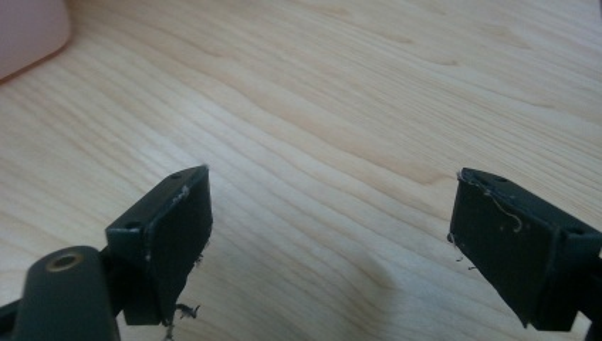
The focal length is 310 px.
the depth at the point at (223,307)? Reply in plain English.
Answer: The camera is separated from the point at (223,307) by 10.1 cm.
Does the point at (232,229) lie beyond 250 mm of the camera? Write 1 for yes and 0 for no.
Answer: 0
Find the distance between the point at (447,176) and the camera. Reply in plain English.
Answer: The depth of the point at (447,176) is 14.9 cm.
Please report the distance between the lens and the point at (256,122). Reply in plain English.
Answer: Along the camera's viewing axis, the point at (256,122) is 14.7 cm out.
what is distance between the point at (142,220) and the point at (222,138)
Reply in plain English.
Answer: The point at (142,220) and the point at (222,138) sit about 8.0 cm from each other.
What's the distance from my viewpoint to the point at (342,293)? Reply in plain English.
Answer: In this image, the depth of the point at (342,293) is roughly 11.0 cm.
